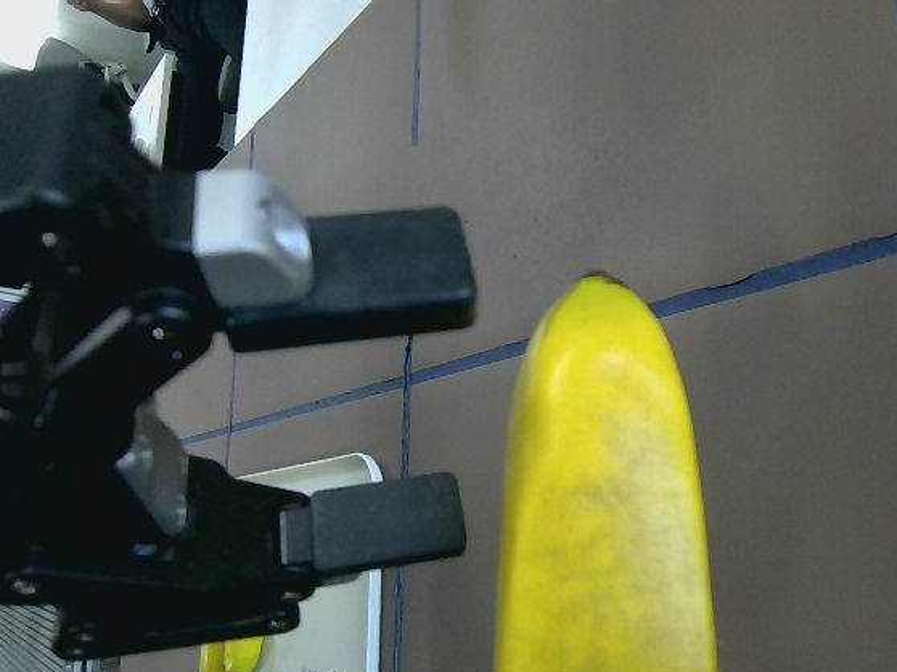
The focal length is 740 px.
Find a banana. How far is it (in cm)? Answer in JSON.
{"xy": [605, 667], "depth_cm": 11.2}
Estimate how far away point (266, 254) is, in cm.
9.7
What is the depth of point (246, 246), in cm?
9.6
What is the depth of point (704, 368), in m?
0.38
